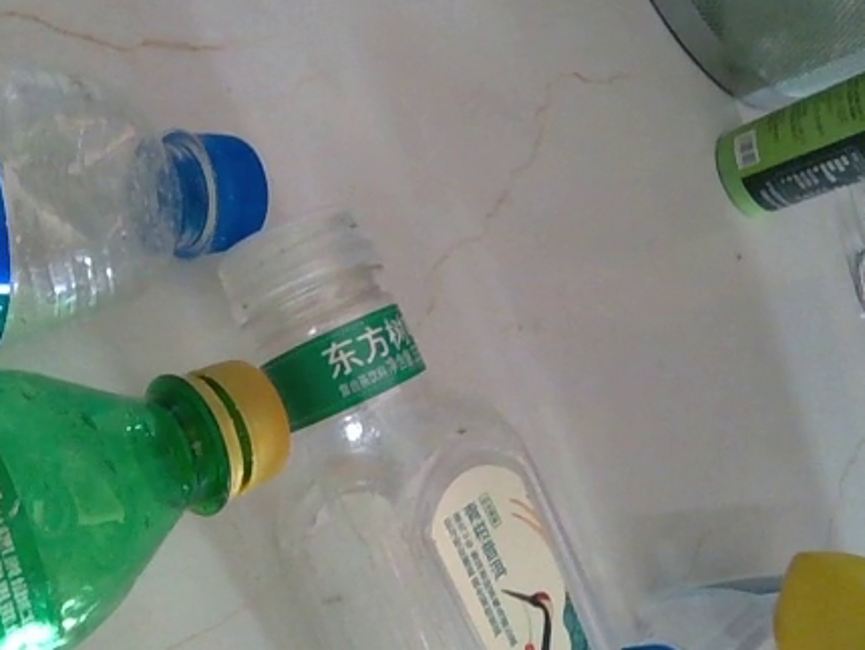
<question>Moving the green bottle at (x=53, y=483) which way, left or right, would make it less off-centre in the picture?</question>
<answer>right</answer>
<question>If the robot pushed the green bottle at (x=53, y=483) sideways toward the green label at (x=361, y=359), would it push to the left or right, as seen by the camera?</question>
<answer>right</answer>
